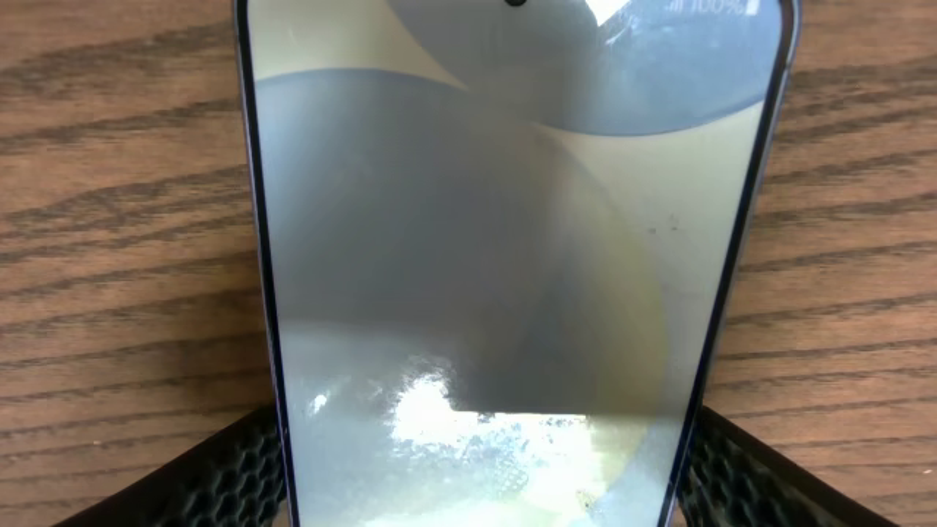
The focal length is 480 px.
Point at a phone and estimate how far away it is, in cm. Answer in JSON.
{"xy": [508, 145], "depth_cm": 6.7}
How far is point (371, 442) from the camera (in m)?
0.085
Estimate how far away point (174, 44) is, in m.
0.071
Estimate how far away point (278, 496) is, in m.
0.090
